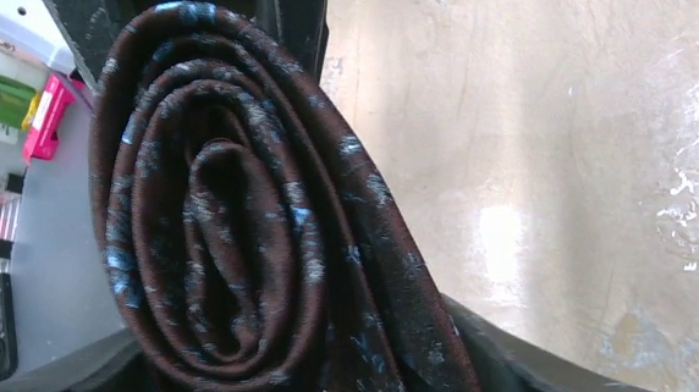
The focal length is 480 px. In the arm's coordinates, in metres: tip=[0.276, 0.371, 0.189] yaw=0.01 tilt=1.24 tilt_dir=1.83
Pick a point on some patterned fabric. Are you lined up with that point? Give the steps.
Patterned fabric: at (271, 280)
Spot straight below the gripper: (313, 302)
Offset right in the picture: about 0.028 m (measured parallel to the ground, though from here the point appears left of the landing spot)
Offset up in the picture: about -0.005 m (measured parallel to the ground, though from here the point appears above the landing spot)
Picture right, in the arm's axes = (cos(yaw), sin(yaw)) = (cos(0.01), sin(0.01)) = (1.000, 0.010)
Picture up, in the arm's axes = (-sin(yaw), cos(yaw)) = (-0.010, 1.000)
Move = offset right * picture right + offset up * picture up = 0.028 * (1.000, 0.010) + (-0.005) * (-0.010, 1.000) = (0.028, -0.005) m
Goal = tip + move = (0.276, 0.371) + (0.028, -0.005) = (0.304, 0.366) m
Length of the move = sqrt(0.028^2 + (-0.005)^2) = 0.028 m
Lined up (within 0.02 m)? 0.028 >= 0.02, so no
